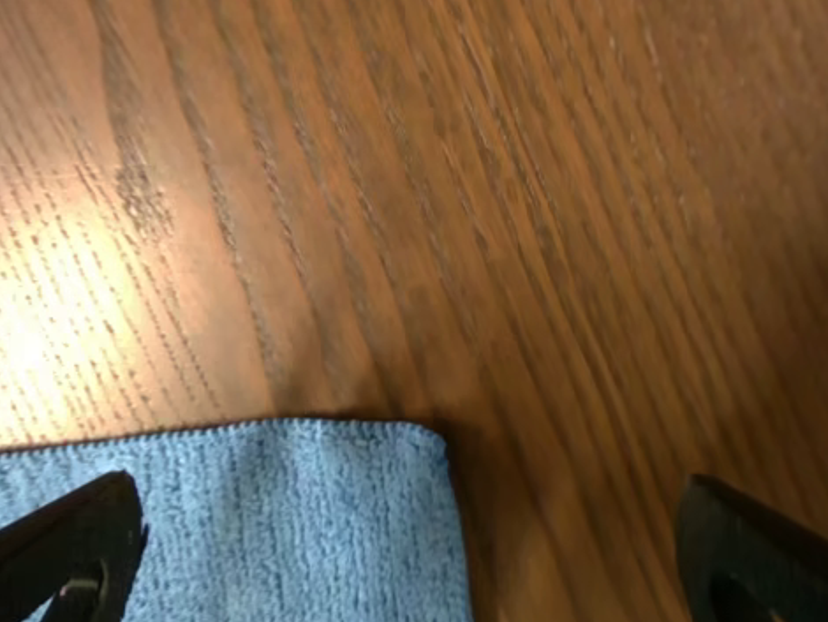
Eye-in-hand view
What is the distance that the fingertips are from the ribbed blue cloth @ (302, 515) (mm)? 61 mm.
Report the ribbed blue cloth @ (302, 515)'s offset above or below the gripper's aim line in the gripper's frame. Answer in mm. Down 38 mm.
